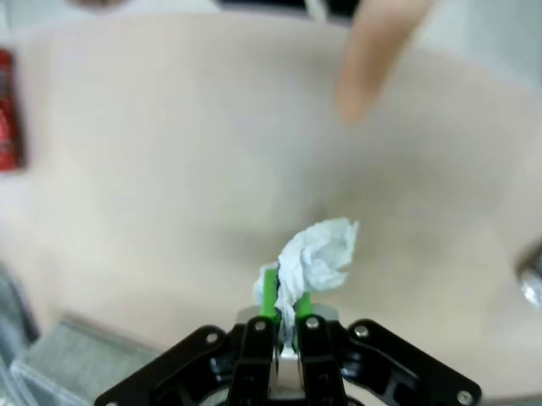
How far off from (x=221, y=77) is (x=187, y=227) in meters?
0.100

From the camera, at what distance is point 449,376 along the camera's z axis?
0.074 metres

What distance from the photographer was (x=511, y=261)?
16.8 cm

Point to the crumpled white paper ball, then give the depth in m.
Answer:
[320, 252], 0.132 m

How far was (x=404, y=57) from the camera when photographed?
0.492 feet

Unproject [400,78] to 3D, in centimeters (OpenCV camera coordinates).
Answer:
(7.4, -7.5, 15.4)

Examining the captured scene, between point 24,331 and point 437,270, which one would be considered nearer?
point 437,270

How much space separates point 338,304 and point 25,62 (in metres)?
0.337

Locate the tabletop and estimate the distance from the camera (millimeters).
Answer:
(169, 169), 197 millimeters

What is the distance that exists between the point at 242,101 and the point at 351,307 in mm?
151

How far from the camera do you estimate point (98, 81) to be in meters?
0.189

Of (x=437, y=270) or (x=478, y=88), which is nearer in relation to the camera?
(x=478, y=88)

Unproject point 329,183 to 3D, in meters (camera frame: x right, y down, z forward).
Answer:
(0.035, -0.016, 0.180)

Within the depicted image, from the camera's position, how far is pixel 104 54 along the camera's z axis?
0.598 ft

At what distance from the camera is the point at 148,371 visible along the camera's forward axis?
0.085m

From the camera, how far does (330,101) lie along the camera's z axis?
6.53 inches

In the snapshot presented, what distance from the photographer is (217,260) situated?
0.688ft

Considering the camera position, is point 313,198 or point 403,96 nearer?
point 403,96

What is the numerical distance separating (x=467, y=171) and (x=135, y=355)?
295 millimetres
